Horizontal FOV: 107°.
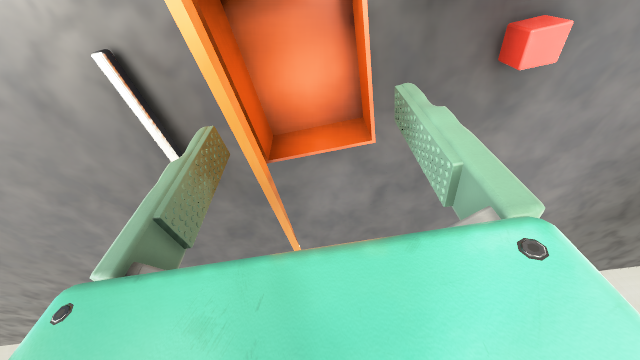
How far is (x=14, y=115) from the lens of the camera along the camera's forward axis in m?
0.235

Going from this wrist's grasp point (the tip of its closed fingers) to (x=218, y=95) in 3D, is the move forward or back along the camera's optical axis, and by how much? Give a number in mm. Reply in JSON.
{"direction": "back", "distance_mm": 60}

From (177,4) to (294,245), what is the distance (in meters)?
0.121

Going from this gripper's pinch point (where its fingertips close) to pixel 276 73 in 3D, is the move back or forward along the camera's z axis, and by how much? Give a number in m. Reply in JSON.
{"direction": "forward", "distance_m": 0.074}

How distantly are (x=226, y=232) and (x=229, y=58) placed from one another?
274 millimetres

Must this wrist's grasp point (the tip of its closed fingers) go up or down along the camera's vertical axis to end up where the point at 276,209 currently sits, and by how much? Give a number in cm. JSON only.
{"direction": "down", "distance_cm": 4.9}

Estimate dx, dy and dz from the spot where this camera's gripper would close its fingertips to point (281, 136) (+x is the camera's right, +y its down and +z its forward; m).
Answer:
(-0.032, -0.012, 0.111)

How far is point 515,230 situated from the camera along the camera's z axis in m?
0.044

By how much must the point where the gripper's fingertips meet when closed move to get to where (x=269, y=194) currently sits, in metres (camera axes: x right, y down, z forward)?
(-0.016, 0.041, -0.027)

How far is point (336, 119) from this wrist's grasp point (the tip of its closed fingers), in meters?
0.114

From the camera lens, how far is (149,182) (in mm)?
299

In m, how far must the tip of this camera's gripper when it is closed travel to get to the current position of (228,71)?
0.077

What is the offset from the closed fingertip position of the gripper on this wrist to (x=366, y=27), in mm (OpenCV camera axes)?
(39, -66, 14)

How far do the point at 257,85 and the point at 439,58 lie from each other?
168 mm

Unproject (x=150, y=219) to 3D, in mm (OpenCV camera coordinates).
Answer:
(-63, 15, 89)

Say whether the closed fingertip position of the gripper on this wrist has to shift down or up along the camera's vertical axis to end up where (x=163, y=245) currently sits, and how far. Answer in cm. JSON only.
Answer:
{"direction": "down", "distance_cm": 5.9}

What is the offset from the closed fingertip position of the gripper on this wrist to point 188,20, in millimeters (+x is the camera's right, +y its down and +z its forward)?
(-29, -12, -74)

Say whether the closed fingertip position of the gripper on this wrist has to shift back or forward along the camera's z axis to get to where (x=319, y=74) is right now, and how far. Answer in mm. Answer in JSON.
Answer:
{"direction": "forward", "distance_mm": 76}

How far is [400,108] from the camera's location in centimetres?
12.5

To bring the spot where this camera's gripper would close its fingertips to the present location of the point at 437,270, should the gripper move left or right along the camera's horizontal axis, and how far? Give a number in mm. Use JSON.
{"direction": "right", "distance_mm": 29}
